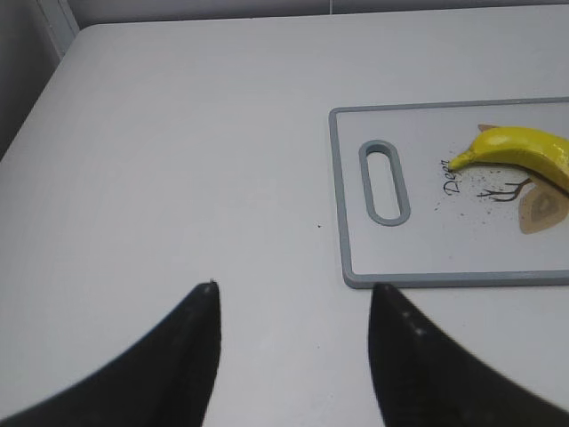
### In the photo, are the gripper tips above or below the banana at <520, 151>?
In the photo, the gripper tips are below the banana at <520, 151>.

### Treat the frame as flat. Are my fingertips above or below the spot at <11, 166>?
The fingertips appear below the spot at <11, 166> in the frame.

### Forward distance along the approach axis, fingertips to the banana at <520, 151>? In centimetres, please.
Around 30.5 centimetres to go.

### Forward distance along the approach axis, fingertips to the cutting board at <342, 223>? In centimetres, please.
Around 27.1 centimetres to go.

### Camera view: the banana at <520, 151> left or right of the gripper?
Right.

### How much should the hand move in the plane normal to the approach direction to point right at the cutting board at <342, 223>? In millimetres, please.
Go 48 millimetres to the right and 90 millimetres down.

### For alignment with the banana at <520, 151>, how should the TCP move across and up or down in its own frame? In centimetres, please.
Aligning the claw with the banana at <520, 151> in the gripper's own frame takes 21.6 centimetres to the right and 3.0 centimetres down.

